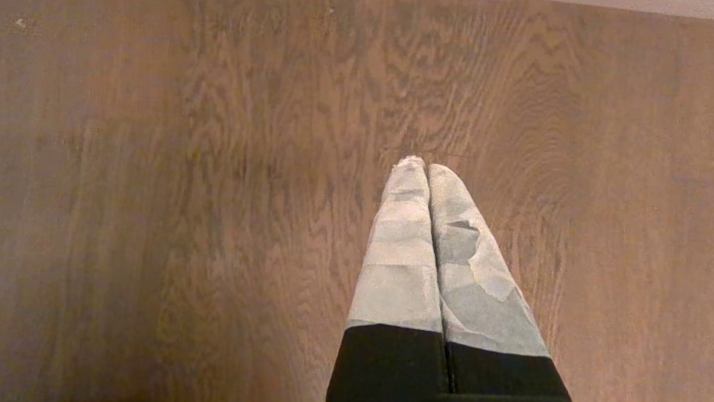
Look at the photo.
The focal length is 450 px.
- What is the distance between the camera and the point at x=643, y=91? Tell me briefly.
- From the viewpoint of this photo, the point at x=643, y=91 is 599 millimetres away.
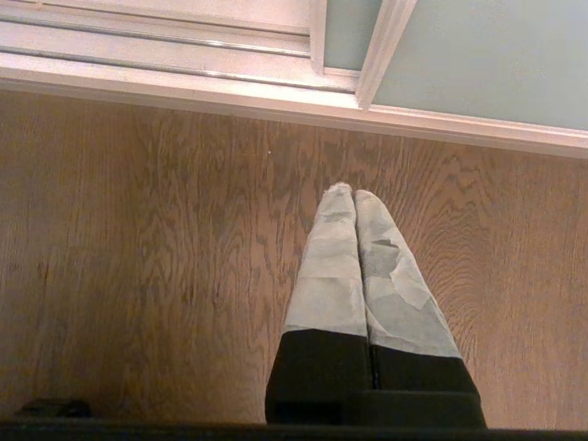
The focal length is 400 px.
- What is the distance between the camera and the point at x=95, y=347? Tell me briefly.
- From the viewpoint of this photo, the point at x=95, y=347 is 600 millimetres away.
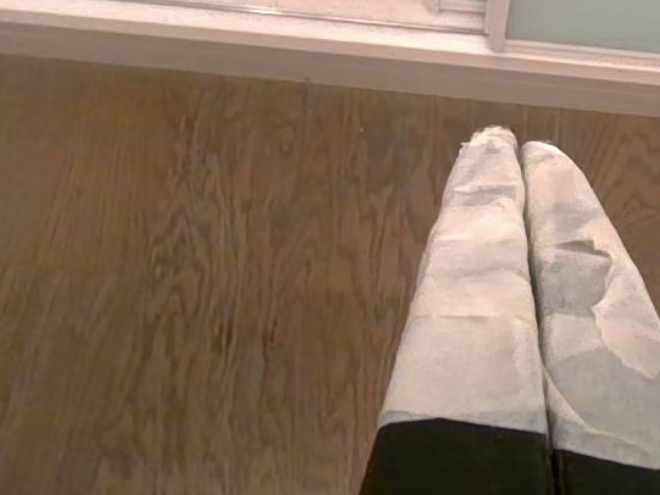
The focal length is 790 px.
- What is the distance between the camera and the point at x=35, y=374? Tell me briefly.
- From the viewpoint of this photo, the point at x=35, y=374 is 743 millimetres away.
